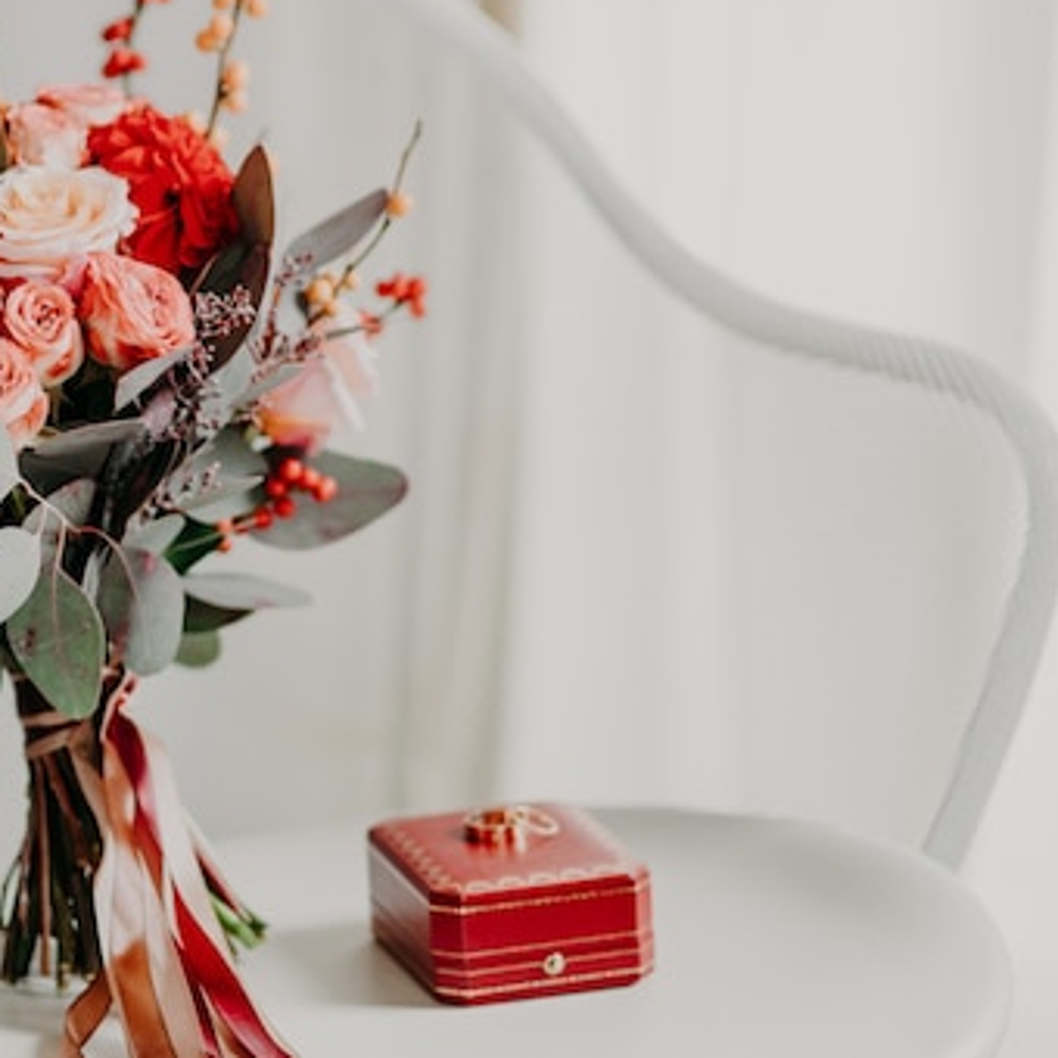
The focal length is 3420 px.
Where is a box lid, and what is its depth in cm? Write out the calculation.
Position in the image: (505, 854)
Endpoints: (371, 844), (645, 866)
Span in pixels = √((645 - 371)² + (866 - 844)²) = 275 px
Physical span ≈ 9.9 cm
Distance from the camera = focal length × physical span / span in pixels = 3420 × 9.9 / 275 = 123.1 cm
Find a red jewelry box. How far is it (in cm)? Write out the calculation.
Position in the image: (508, 903)
Endpoints: (371, 885), (651, 925)
Span in pixels = √((651 - 371)² + (925 - 885)²) = 283 px
Physical span ≈ 10.1 cm
Distance from the camera = focal length × physical span / span in pixels = 3420 × 10.1 / 283 = 122.1 cm
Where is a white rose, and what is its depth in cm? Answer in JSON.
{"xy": [45, 222], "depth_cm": 117.6}
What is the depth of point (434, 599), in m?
1.49
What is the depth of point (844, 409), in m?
1.36
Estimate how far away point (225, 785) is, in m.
1.50
